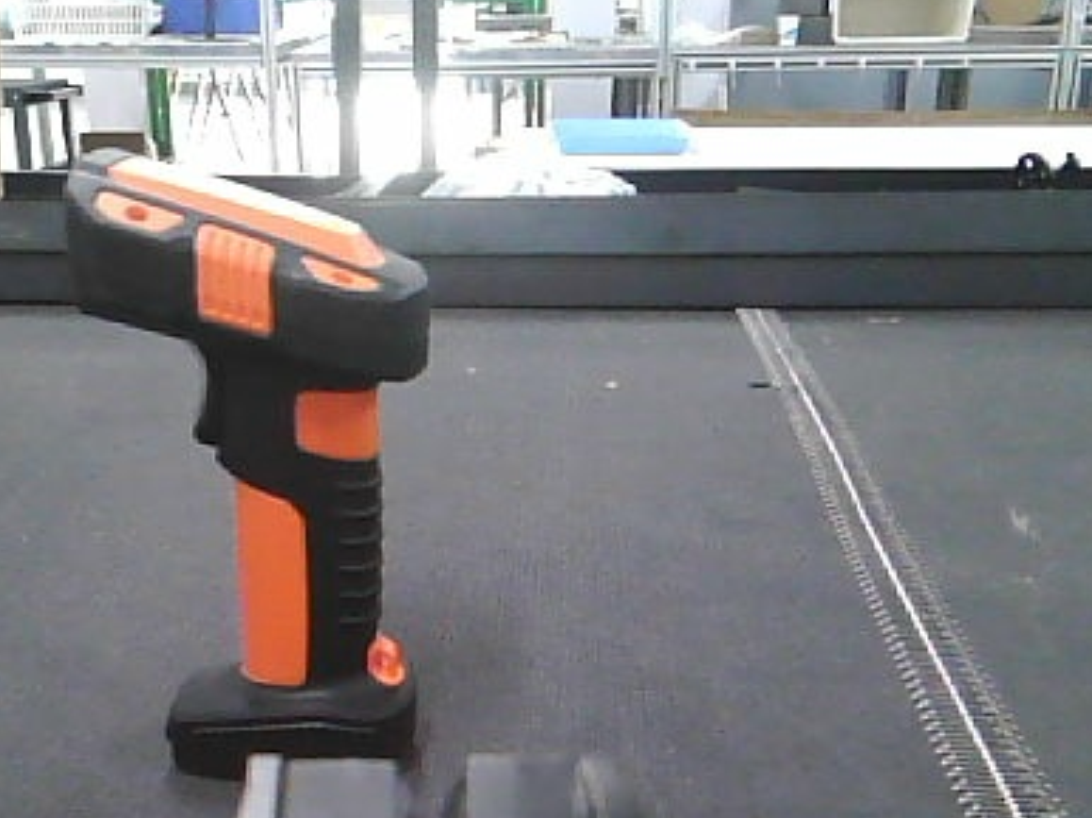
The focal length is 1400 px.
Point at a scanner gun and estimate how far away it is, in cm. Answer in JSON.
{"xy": [275, 457], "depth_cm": 41.1}
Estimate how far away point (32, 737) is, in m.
0.47
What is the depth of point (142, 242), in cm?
37.7
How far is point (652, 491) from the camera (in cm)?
67.9
